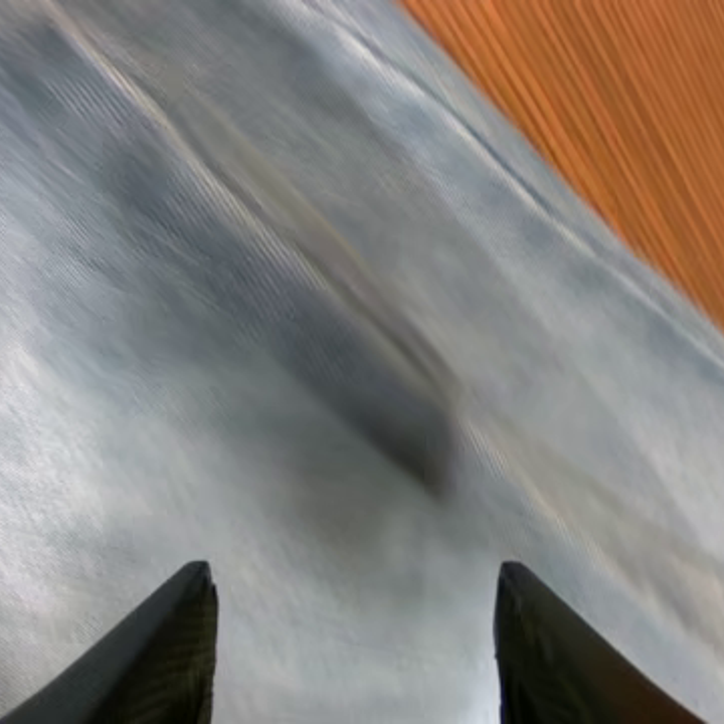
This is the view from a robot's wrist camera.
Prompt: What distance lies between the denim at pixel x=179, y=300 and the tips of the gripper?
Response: The denim at pixel x=179, y=300 is 74 millimetres away.

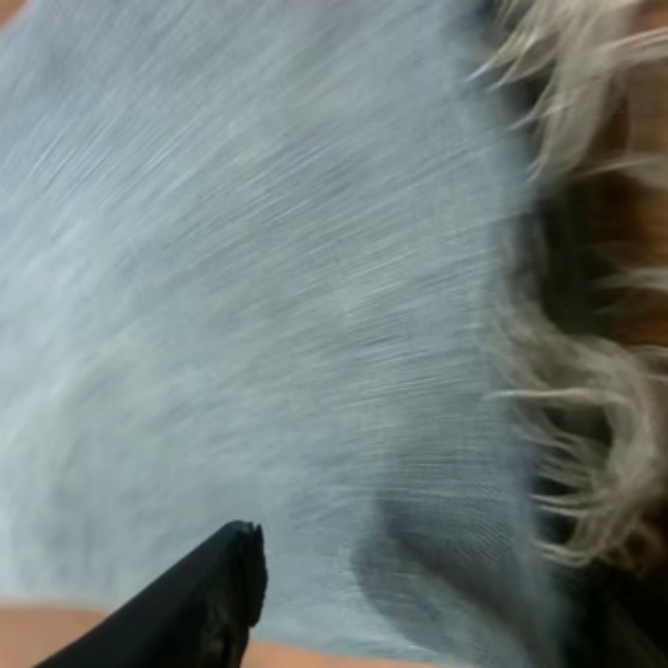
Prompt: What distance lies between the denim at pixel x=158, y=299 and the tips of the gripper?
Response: The denim at pixel x=158, y=299 is 87 millimetres away.

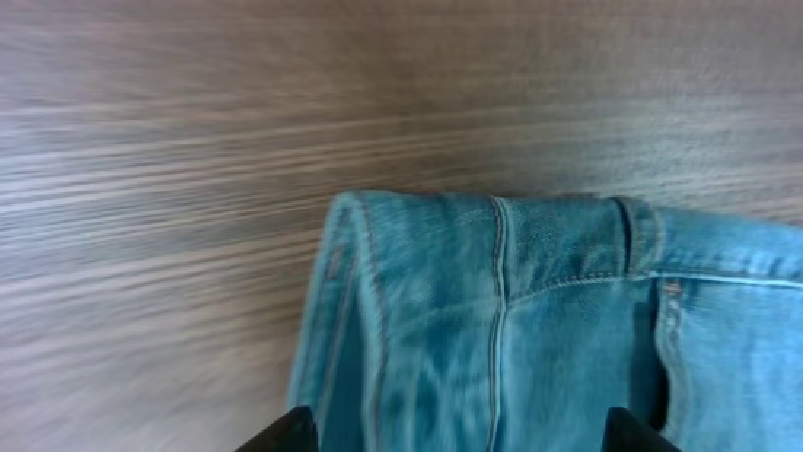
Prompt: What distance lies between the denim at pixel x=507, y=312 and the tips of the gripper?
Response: The denim at pixel x=507, y=312 is 45 millimetres away.

